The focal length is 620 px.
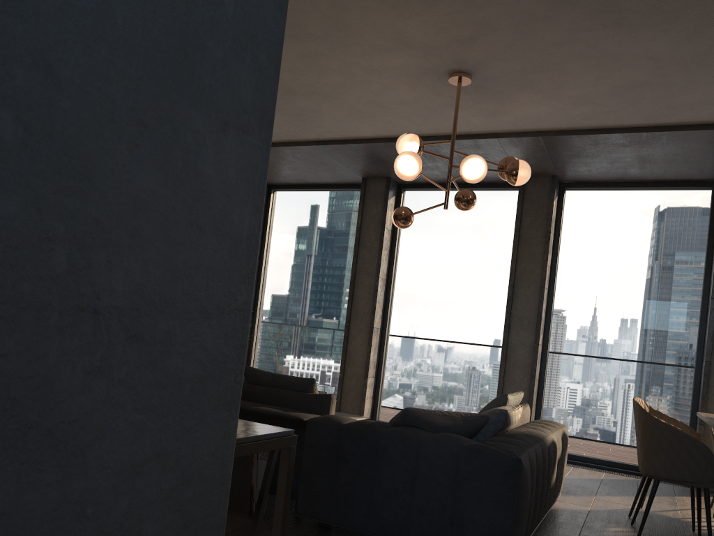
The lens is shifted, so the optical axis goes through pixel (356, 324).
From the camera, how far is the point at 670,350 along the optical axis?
6220 mm

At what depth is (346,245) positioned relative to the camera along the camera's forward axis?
25.8ft

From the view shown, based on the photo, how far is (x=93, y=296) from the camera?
586mm

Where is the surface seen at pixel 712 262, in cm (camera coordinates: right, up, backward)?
(348, 60, -602)

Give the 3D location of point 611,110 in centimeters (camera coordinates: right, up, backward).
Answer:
(202, 169, -488)

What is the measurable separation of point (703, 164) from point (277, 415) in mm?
4784

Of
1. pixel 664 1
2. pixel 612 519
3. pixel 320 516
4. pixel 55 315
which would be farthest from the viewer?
pixel 612 519

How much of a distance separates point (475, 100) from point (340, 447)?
324 centimetres

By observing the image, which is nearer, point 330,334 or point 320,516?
point 320,516

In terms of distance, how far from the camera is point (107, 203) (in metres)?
0.59

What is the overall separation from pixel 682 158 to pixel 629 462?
9.86ft

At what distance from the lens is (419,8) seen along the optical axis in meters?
3.74

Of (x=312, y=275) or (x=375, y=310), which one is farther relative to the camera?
(x=312, y=275)

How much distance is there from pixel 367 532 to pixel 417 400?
4335 mm

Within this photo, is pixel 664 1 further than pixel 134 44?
Yes

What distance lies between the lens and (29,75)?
0.51m

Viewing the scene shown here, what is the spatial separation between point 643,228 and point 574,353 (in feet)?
4.84

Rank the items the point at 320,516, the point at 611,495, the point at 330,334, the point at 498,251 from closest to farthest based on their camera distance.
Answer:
the point at 320,516 → the point at 611,495 → the point at 498,251 → the point at 330,334

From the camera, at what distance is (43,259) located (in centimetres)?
54

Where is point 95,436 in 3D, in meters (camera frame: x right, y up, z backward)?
(-0.26, -0.11, -0.60)

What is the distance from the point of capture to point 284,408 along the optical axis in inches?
137

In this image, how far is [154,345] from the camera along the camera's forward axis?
664 millimetres

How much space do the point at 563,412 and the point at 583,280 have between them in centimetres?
143
